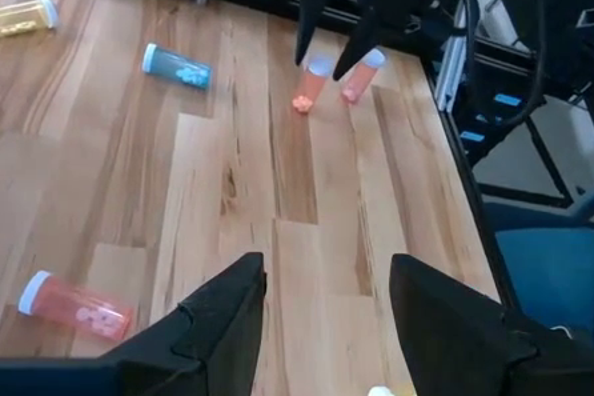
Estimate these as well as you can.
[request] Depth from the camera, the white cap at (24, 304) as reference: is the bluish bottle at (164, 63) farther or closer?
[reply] farther
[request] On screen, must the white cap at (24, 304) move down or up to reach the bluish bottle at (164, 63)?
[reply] up
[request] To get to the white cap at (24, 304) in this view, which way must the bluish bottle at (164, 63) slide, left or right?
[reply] left
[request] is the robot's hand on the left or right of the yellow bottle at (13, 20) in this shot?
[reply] right
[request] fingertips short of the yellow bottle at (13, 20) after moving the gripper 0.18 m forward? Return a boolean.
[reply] true
